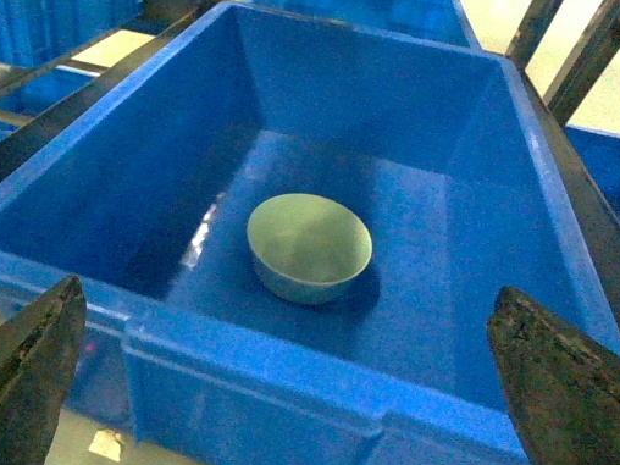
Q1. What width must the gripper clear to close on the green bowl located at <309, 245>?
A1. 12.0 cm.

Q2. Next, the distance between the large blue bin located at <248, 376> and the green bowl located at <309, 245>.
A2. 32.8 cm.

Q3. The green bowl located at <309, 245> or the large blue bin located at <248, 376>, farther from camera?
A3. The green bowl.

